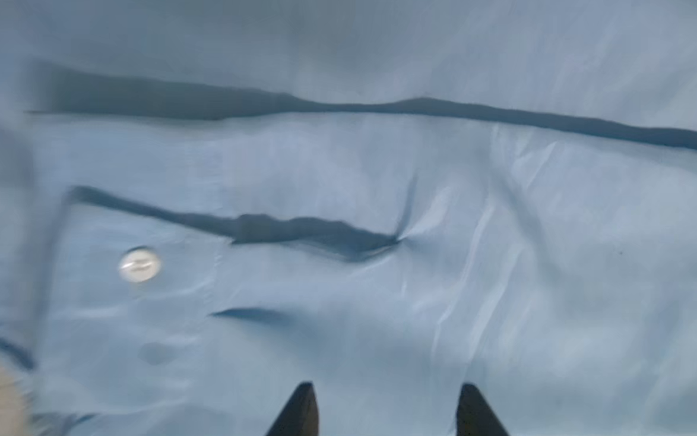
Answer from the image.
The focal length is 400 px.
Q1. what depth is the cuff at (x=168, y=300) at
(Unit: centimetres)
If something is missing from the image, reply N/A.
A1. Around 17.6 centimeters.

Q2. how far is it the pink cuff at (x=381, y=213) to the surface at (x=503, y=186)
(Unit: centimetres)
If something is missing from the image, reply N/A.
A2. N/A

